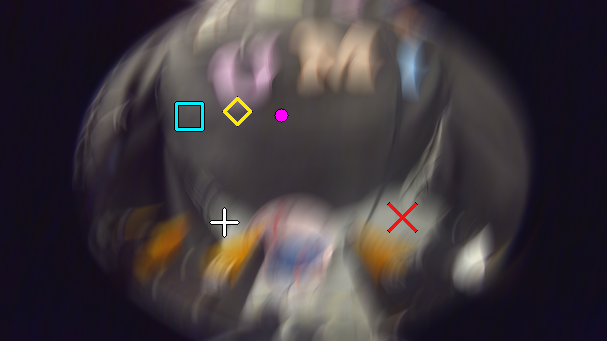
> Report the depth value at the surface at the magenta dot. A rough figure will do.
About 59 centimeters from the camera.
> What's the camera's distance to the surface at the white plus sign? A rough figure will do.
Roughly 116 centimeters.
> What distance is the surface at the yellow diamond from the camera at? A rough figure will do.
55 centimeters, roughly.
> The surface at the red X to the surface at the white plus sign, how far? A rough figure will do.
~155 centimeters
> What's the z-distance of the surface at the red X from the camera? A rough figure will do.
It's about 103 centimeters away.
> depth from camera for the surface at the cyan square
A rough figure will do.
About 51 centimeters from the camera.
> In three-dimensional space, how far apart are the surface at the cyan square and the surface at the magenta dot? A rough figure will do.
It's about 45 centimeters.
